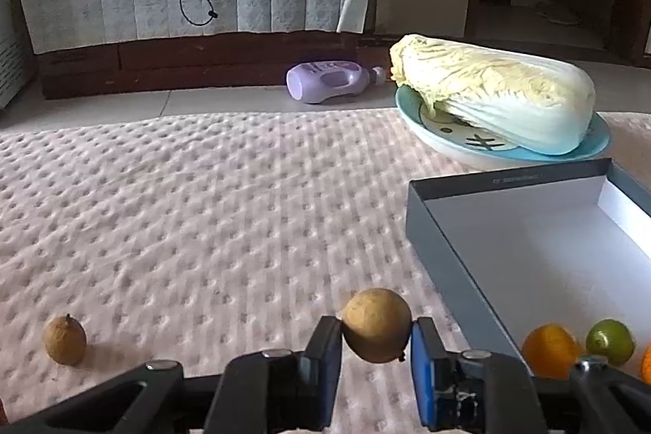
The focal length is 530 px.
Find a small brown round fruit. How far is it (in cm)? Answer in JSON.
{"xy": [376, 317], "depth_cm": 15.2}
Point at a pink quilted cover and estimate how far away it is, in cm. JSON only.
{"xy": [196, 240], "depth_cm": 33.7}
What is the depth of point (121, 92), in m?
1.647
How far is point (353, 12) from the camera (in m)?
1.646
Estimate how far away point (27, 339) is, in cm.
24.9
